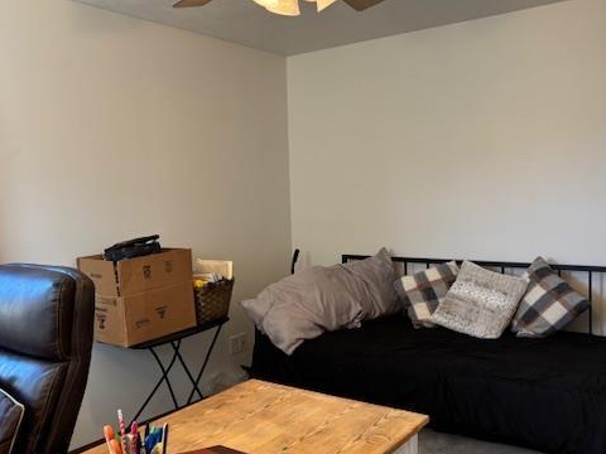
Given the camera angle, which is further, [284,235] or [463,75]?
[284,235]

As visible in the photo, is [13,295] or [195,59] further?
[195,59]

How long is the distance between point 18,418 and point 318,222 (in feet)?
9.51

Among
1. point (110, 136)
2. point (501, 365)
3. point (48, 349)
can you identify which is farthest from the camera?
point (110, 136)

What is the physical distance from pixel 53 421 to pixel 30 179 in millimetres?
1506

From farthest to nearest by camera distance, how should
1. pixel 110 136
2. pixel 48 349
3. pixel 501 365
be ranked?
1. pixel 110 136
2. pixel 501 365
3. pixel 48 349

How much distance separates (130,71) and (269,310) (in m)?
1.51

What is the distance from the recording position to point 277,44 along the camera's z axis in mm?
3897

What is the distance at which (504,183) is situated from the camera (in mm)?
3440

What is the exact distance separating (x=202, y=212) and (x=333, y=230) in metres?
1.02

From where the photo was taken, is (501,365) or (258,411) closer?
(258,411)

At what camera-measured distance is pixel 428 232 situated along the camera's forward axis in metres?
3.74

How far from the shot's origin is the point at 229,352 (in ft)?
12.7

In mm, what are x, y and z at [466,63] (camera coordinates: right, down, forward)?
(977, -977, 3524)

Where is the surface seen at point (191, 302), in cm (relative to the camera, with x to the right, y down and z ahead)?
(-56, 38, 293)

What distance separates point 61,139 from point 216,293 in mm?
1086

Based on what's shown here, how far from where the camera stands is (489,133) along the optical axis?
137 inches

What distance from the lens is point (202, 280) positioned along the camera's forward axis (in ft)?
10.0

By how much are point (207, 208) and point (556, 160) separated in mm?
2046

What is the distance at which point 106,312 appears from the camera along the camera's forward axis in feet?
8.73

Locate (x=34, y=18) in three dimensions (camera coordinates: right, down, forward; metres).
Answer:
(-1.25, -0.98, 2.72)

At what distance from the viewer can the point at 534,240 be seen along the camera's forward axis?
336cm

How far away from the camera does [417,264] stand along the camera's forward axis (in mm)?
3788
